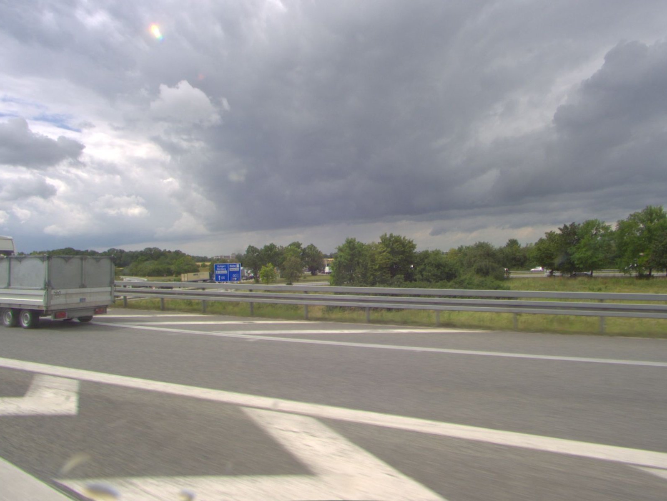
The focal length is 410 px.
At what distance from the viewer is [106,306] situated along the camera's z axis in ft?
34.7

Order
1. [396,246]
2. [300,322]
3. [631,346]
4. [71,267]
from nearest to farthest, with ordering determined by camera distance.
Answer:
1. [631,346]
2. [71,267]
3. [300,322]
4. [396,246]

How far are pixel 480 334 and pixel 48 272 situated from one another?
1032 cm

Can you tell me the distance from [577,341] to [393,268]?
2269 inches

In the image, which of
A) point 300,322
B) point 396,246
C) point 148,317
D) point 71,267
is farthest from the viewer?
point 396,246

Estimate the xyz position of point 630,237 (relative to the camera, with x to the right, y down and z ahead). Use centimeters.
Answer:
(5676, -232, 7783)

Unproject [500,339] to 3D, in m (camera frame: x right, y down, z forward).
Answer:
(3.65, 1.86, 8.87)

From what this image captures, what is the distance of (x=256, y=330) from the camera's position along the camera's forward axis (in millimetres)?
9831

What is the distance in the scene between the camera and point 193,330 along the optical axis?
973 cm

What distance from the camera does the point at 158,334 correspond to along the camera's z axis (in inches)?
363

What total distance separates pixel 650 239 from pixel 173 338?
9333 centimetres

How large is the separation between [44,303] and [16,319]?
129 centimetres

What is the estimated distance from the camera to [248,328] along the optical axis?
10.2 m

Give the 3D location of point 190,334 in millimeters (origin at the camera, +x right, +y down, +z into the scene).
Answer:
(-3214, 1820, 9191)

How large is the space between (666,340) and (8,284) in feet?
52.0

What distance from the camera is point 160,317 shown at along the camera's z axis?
1222 centimetres

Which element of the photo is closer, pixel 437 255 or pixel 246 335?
pixel 246 335

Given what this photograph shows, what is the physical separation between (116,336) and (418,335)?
21.9 ft

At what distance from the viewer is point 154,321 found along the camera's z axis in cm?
1128

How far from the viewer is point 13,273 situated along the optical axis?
10.4 meters

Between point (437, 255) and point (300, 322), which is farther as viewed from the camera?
point (437, 255)

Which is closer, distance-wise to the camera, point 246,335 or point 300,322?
point 246,335

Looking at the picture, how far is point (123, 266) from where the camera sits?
11002 millimetres
